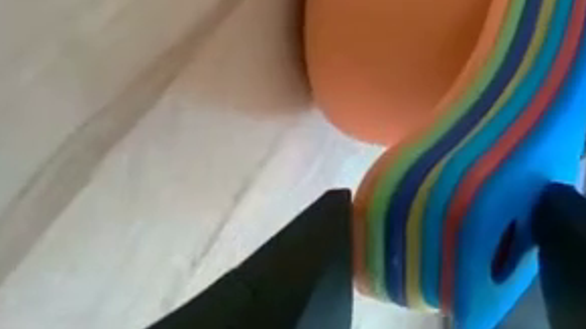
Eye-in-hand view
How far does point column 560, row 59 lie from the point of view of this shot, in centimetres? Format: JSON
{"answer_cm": 10.6}
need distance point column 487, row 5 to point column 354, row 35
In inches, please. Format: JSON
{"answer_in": 1.2}
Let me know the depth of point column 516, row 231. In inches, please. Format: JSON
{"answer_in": 3.8}
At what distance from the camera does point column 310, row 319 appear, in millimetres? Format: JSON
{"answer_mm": 72}
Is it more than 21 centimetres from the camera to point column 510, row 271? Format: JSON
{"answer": false}
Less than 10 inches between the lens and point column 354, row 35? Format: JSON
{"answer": true}
